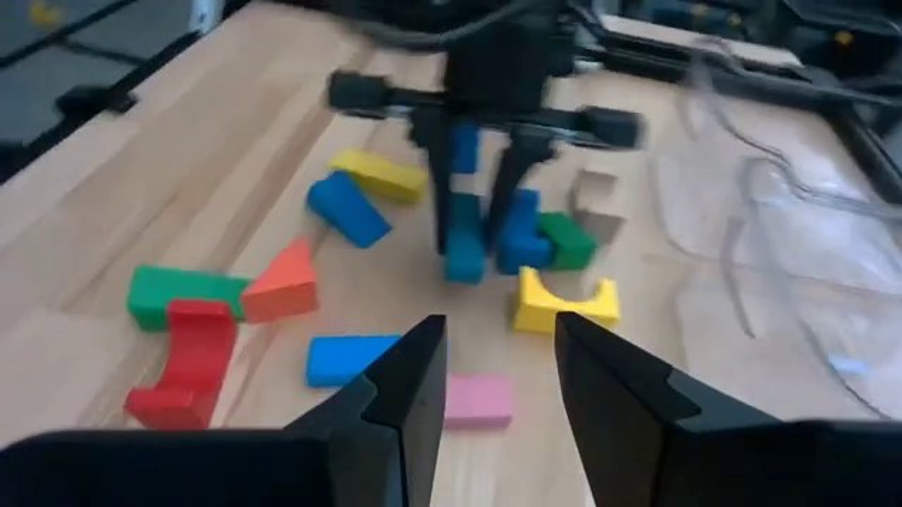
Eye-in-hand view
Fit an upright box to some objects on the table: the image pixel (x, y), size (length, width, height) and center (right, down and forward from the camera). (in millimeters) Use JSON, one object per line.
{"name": "red triangular block", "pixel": [286, 288], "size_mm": [48, 29, 29], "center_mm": [-96, 24, 274]}
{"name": "green block", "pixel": [574, 248], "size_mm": [48, 29, 23], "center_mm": [80, -11, 334]}

